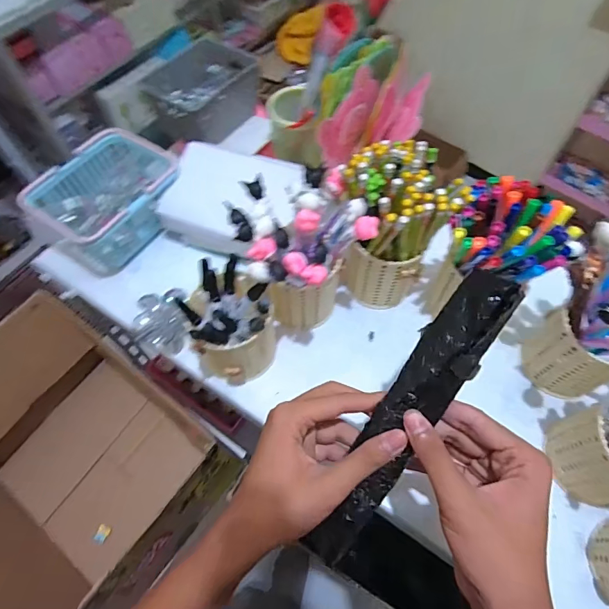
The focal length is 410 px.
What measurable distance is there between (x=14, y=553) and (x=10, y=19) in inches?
44.96

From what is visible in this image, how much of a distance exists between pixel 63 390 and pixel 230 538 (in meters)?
0.659

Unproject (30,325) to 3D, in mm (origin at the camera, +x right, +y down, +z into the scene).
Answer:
(-453, 35, 675)

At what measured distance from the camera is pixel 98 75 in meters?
1.217

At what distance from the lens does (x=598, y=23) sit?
1260 mm

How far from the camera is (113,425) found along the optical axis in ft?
2.971

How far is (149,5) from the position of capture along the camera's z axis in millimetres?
1246

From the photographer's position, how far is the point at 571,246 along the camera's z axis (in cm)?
35.0

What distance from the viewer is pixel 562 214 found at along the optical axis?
14.60 inches

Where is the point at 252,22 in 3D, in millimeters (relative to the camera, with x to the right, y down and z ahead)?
(-206, -1125, 1627)

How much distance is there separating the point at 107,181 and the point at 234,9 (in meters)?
1.312

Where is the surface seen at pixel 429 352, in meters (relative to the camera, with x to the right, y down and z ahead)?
(0.090, 0.035, 0.294)

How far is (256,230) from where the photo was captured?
360mm

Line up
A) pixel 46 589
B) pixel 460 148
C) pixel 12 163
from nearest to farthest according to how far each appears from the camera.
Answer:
1. pixel 46 589
2. pixel 12 163
3. pixel 460 148

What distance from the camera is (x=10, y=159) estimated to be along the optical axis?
154.6 centimetres

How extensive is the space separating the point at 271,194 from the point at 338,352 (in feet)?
0.806

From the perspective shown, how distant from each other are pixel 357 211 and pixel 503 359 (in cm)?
25.4

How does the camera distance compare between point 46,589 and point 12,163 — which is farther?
point 12,163

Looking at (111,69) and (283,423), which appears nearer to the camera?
(283,423)

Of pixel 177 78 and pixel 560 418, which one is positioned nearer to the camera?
pixel 560 418

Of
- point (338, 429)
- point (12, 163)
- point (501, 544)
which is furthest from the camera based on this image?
point (12, 163)

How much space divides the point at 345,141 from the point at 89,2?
1145 mm

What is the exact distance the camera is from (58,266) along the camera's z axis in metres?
0.532
